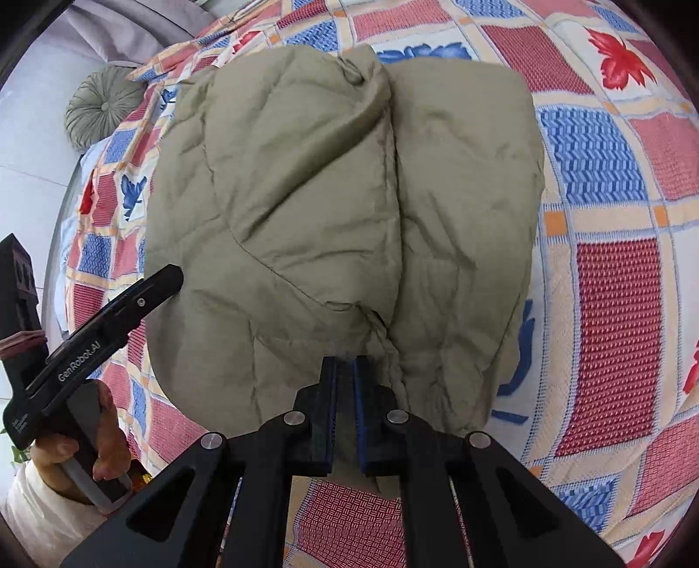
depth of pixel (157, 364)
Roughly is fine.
0.14 metres
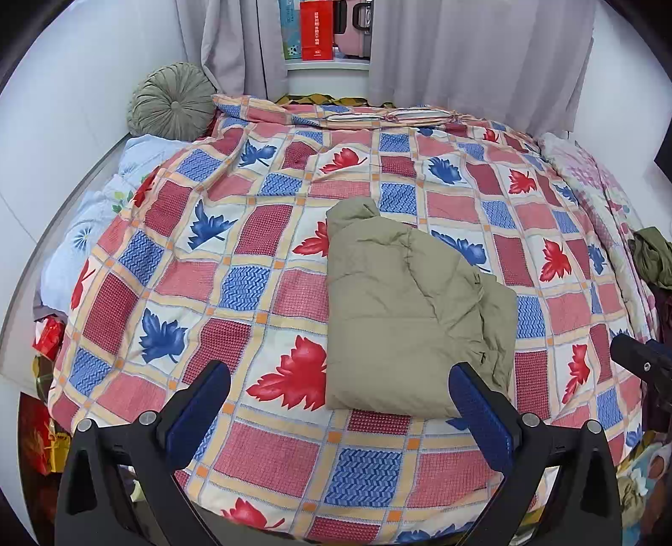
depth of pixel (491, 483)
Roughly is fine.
0.25 metres
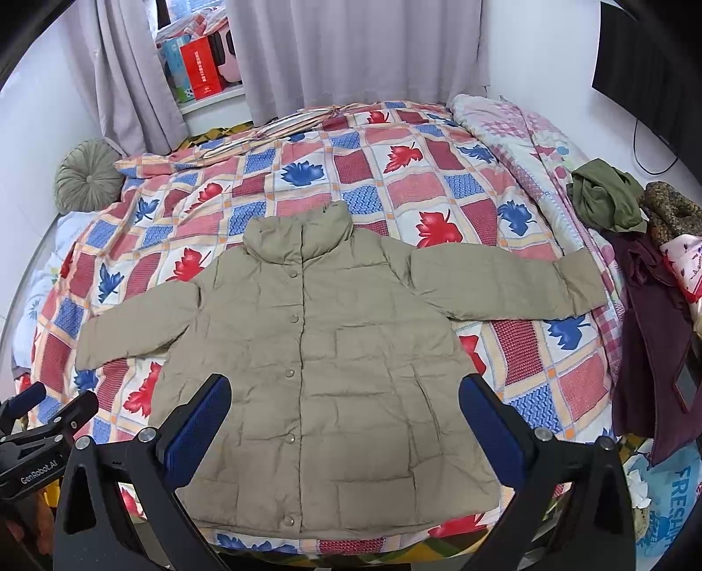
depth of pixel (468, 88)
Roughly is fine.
0.81 metres
